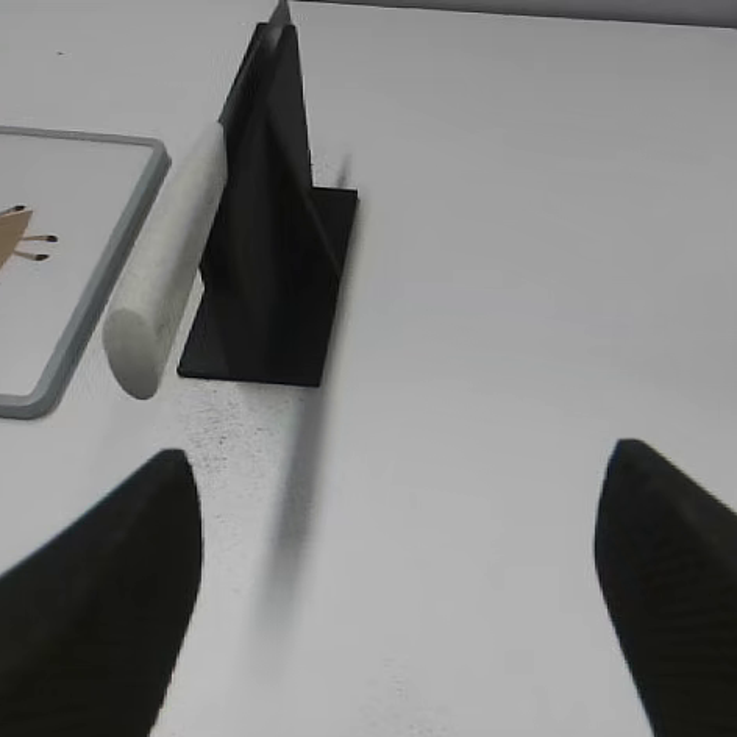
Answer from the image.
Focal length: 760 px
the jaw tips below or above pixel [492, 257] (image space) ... below
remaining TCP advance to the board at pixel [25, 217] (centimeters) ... 37.2
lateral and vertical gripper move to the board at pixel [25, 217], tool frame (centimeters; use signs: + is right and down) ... -22.6, 5.2
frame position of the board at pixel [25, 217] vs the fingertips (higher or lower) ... higher
